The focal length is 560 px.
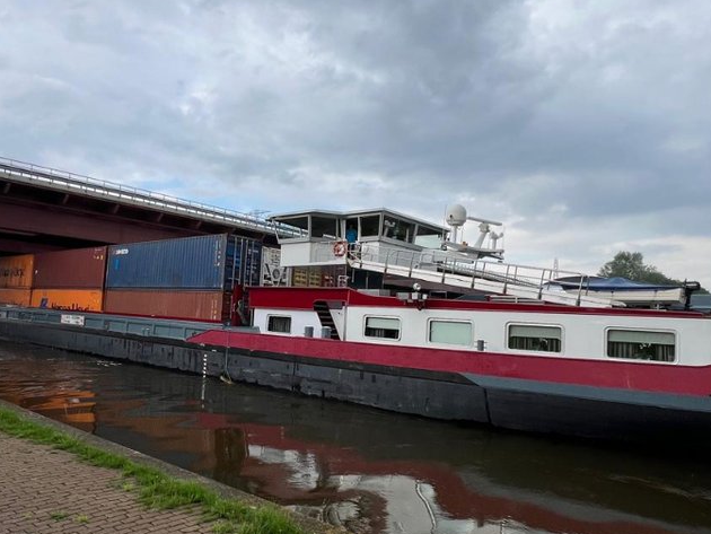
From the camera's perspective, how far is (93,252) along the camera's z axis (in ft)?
93.9

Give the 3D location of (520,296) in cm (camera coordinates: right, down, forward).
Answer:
(429, 85, 1602)

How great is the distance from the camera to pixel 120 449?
25.2ft

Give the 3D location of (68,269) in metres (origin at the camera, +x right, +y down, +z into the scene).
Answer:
(-16.70, 0.19, 30.23)

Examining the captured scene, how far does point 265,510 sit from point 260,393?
1279 centimetres

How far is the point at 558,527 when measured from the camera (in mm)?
8028

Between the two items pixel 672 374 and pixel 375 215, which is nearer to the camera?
pixel 672 374

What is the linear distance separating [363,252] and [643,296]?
7.74 m

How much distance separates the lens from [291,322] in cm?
1865

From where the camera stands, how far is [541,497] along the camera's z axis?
9365 millimetres

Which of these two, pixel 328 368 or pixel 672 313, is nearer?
pixel 672 313

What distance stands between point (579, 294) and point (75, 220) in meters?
30.0

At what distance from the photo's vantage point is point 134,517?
16.8ft

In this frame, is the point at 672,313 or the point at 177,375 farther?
the point at 177,375

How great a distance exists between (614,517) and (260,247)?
16.7m

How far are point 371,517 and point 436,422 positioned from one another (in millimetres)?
7327

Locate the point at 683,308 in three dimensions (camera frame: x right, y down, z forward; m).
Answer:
(7.25, 1.00, 13.96)

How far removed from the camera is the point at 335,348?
1696cm

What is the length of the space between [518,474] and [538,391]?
3.20 metres

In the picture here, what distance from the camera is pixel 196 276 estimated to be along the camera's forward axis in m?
22.1

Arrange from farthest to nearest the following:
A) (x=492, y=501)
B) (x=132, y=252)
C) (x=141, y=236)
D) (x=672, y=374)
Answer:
(x=141, y=236), (x=132, y=252), (x=672, y=374), (x=492, y=501)

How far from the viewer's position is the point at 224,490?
21.0 feet

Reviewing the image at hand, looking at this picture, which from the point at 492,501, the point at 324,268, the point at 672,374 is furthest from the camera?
the point at 324,268
